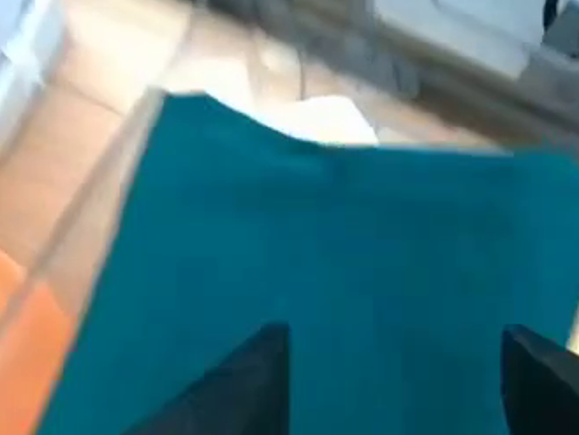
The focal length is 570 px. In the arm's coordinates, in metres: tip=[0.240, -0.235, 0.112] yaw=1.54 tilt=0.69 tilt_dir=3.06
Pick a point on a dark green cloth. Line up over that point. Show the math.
Dark green cloth: pixel (345, 317)
Where the gripper would land: (374, 379)
Error right in the image ≈ -0.009 m
Error up in the image ≈ 0.019 m
Image right, in the arm's axes = (cos(yaw), sin(yaw)) = (cos(1.54), sin(1.54)) = (0.031, 1.000)
Image up, in the arm's axes = (-sin(yaw), cos(yaw)) = (-1.000, 0.031)
Move = error right × image right + error up × image up = -0.009 × (0.031, 1.000) + 0.019 × (-1.000, 0.031) = (-0.019, -0.008) m
New position = tip + move = (0.240, -0.235) + (-0.019, -0.008) = (0.221, -0.243) m
Distance to move = √((-0.019)² + (-0.008)²) = 0.021 m
Lined up before moving (within 0.02 m)? 0.021 ≥ 0.02, so no
